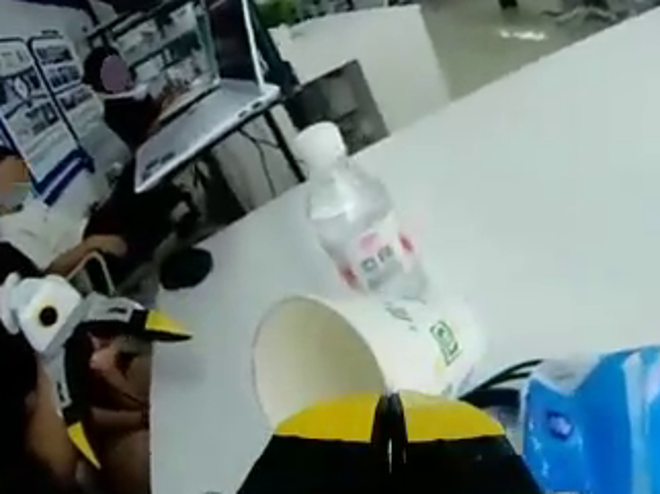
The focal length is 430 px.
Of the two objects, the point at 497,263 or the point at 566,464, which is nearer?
the point at 566,464

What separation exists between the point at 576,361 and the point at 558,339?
0.10 metres

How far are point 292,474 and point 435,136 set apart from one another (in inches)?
23.85

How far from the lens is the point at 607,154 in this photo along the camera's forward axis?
39.6 cm

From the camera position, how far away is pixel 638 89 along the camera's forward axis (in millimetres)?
466

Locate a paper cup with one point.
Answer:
(353, 343)

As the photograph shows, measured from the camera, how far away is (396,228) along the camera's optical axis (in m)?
0.29

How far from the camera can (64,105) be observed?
9.045 feet

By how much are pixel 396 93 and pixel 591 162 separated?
1.70 m

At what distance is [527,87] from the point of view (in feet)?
2.03

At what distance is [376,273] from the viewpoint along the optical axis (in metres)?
0.29

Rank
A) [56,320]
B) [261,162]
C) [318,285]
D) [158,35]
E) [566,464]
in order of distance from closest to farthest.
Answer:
[566,464]
[56,320]
[318,285]
[261,162]
[158,35]

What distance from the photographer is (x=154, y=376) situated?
45.6 centimetres

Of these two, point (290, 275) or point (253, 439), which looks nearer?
point (253, 439)

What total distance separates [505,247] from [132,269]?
1.41 metres

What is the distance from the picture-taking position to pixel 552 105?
0.54 m

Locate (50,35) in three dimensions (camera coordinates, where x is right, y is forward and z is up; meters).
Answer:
(-2.424, 2.773, 1.661)

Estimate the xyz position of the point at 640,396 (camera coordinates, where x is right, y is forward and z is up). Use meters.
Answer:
(0.125, 0.139, -0.066)
